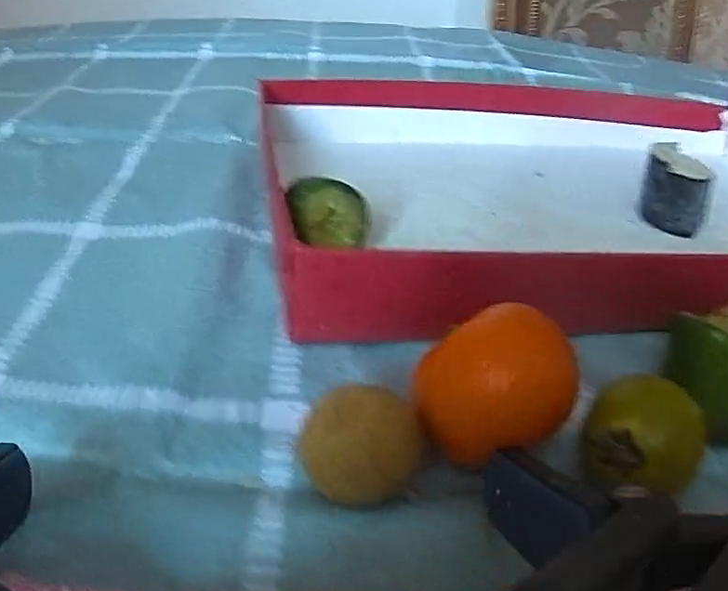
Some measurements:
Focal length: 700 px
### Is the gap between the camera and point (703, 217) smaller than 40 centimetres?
yes

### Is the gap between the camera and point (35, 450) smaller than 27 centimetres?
yes

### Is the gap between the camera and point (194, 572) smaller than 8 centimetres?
no

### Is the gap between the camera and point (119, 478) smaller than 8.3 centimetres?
no

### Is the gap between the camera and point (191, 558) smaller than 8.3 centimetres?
no

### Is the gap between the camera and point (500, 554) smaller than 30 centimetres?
yes

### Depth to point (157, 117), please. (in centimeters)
39.1

